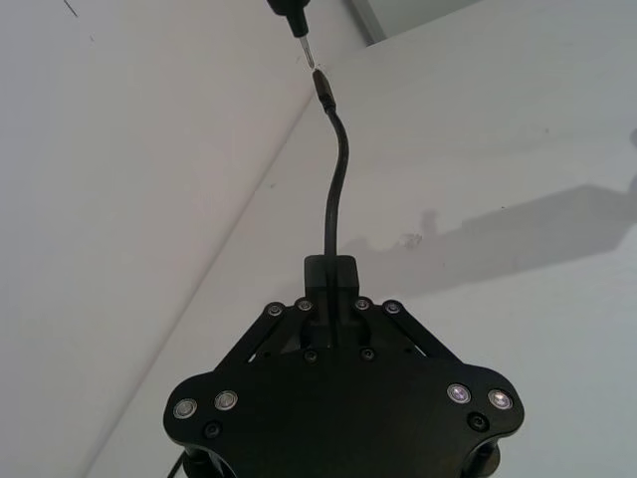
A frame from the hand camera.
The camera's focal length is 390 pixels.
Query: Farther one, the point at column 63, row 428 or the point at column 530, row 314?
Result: point at column 63, row 428
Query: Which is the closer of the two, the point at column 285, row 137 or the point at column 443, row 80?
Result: point at column 443, row 80
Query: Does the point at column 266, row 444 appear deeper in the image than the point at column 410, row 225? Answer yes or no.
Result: no
